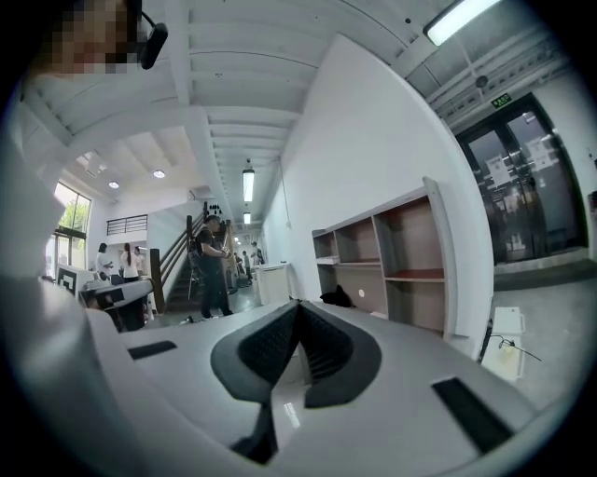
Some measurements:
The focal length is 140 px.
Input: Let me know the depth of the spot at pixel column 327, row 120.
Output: approx. 0.98 m
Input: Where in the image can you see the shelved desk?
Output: column 392, row 270
